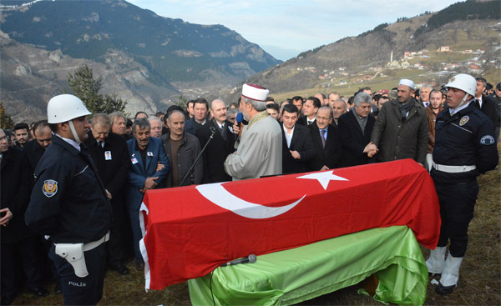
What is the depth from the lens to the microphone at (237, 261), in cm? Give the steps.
Opposite edges: (222, 264), (256, 260)
Actual span parallel to the image plane ≈ 29.9 cm
Span in the image = √((256 − 222)² + (264 − 260)²) = 34 px
Focal length ≈ 330 px
Depth = focal length × actual span / span in the image = 330 × 29.9 / 34 = 290.2 cm
